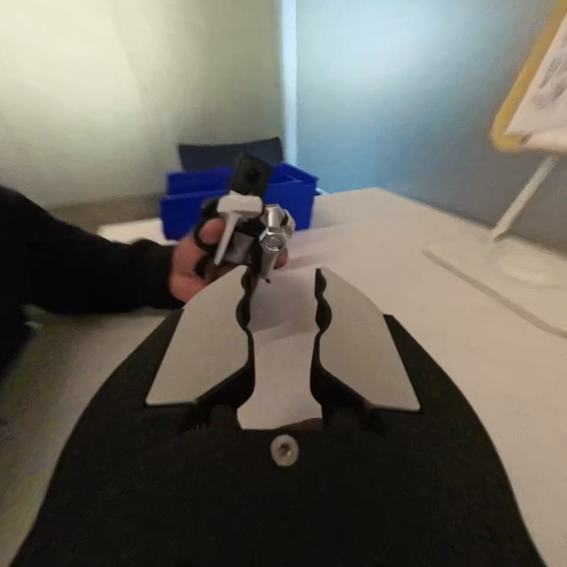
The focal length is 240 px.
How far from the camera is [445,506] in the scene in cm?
4.1

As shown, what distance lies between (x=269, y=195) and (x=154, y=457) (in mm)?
423

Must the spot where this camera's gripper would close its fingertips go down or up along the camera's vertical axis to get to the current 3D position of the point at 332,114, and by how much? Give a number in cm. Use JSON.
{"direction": "up", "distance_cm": 63.0}

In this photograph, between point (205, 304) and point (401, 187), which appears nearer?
point (205, 304)

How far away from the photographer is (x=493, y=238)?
38.7 cm

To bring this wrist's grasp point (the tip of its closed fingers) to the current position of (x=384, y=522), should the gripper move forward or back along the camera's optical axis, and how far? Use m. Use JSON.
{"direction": "back", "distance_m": 0.103}

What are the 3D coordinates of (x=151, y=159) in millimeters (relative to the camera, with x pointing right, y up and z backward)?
(-642, 602, -1158)

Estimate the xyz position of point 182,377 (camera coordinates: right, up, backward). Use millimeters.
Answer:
(-28, -26, -66)

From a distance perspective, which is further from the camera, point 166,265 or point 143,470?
point 166,265

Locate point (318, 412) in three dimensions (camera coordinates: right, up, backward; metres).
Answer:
(0.029, -0.108, -0.199)

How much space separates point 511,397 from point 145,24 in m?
1.513

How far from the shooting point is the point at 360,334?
0.080 meters

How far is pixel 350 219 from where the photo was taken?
53.8 cm

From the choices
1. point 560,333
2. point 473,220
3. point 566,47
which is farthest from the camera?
point 473,220

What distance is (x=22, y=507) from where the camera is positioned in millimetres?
155

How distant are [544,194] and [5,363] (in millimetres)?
761

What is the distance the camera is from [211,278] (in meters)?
0.239

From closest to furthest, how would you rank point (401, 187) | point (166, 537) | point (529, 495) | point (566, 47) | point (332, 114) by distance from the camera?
1. point (166, 537)
2. point (529, 495)
3. point (566, 47)
4. point (401, 187)
5. point (332, 114)

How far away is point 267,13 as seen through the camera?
102.8 cm

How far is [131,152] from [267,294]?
1226 millimetres

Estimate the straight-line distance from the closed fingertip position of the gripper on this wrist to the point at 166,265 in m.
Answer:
0.195

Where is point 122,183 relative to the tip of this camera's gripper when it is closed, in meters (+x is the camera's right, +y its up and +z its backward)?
(-0.791, 0.484, -1.029)

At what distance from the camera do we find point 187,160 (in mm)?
1039

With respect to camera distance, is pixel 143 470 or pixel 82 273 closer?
pixel 143 470

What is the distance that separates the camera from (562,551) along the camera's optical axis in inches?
5.33

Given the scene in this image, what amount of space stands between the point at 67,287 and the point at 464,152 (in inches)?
28.60

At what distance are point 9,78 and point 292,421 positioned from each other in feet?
4.970
